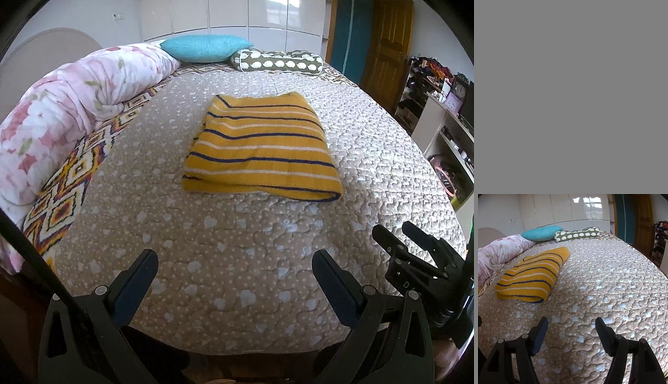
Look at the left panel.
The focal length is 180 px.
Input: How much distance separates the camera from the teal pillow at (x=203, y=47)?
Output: 23.5in
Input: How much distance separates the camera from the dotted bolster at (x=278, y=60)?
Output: 24.4in
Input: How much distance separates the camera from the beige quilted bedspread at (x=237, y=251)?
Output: 7.8in
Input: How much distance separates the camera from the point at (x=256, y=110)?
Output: 11.1in
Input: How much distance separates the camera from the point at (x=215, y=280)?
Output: 7.0in
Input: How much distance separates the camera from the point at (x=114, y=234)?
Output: 8.0in
